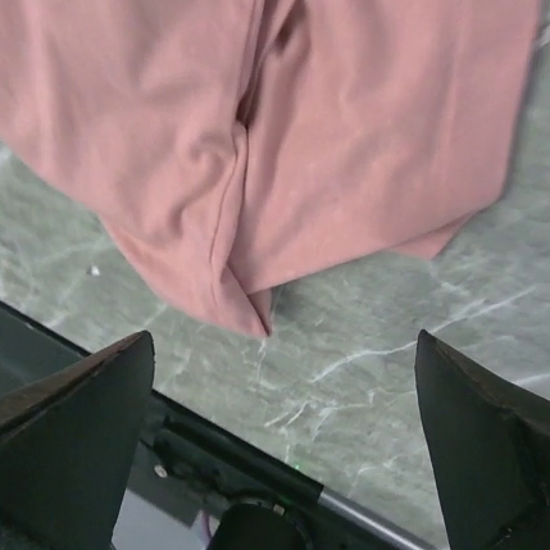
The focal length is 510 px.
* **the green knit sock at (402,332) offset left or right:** No green knit sock in view
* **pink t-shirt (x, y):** (303,119)
